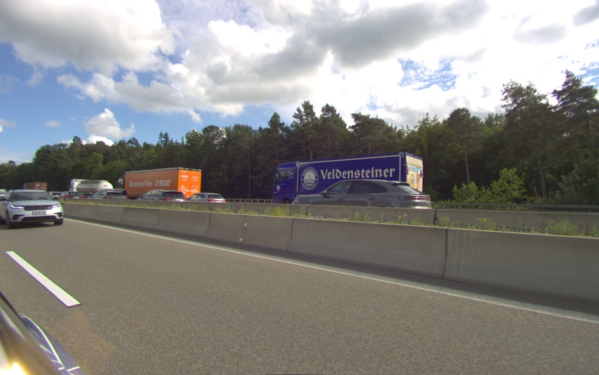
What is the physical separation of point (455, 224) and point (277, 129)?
60232mm

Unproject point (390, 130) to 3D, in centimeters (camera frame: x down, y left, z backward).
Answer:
(-1027, -1807, -5876)

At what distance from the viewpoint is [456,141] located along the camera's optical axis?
48979 millimetres

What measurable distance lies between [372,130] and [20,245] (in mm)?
47831

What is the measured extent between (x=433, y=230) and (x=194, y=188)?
29.8 metres

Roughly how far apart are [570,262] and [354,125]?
169 ft

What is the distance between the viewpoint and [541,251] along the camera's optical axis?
441 centimetres

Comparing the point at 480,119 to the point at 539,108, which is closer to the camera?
the point at 539,108

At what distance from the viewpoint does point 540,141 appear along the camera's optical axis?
3841 cm

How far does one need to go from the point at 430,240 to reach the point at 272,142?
204 feet

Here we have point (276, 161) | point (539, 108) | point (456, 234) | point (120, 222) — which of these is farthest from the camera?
point (276, 161)

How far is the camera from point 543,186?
1889 inches

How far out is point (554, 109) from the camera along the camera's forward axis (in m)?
39.1

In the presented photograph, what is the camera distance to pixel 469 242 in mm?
4989

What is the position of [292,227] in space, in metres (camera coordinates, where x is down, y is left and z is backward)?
(0.96, 0.07, -7.50)

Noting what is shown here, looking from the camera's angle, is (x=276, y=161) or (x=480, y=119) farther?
(x=276, y=161)

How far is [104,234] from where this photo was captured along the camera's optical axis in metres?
11.1

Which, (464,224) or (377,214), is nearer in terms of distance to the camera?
(464,224)

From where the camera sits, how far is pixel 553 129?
4310 centimetres

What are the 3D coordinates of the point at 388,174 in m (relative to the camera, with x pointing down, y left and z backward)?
(-0.61, -4.97, -16.51)

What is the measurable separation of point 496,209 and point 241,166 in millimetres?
69433

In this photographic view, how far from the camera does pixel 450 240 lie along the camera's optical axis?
5171 millimetres

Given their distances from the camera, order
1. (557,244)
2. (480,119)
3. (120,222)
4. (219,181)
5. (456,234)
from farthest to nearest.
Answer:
(219,181) → (480,119) → (120,222) → (456,234) → (557,244)
